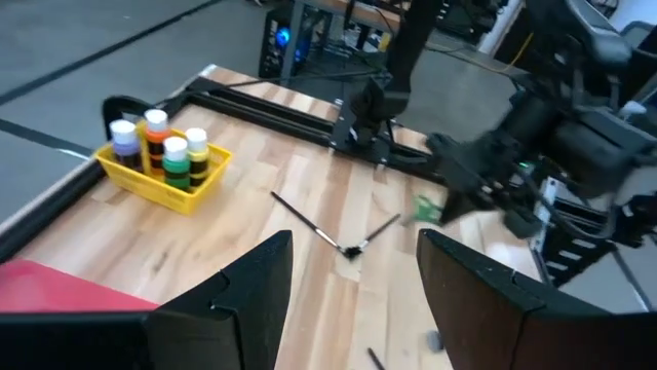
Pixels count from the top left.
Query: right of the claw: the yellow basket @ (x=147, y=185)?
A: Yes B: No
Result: B: No
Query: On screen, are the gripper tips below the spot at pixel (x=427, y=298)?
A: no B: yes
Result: A: no
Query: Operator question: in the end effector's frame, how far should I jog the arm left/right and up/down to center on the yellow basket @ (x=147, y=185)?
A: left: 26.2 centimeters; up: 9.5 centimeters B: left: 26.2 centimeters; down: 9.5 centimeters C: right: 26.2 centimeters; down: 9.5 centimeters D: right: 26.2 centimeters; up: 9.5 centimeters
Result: B: left: 26.2 centimeters; down: 9.5 centimeters
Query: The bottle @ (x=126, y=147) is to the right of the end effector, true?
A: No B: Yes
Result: A: No
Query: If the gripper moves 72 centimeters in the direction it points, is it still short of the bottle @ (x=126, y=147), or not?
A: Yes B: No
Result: B: No
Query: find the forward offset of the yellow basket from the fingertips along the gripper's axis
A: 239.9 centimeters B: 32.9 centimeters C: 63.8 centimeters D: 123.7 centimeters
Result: B: 32.9 centimeters
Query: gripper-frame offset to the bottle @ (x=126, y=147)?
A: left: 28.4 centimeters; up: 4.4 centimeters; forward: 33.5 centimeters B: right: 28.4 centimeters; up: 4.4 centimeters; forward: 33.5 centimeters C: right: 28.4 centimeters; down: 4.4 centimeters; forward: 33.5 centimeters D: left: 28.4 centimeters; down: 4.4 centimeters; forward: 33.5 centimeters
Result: D: left: 28.4 centimeters; down: 4.4 centimeters; forward: 33.5 centimeters
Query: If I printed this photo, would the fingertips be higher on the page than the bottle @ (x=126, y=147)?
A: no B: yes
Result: A: no
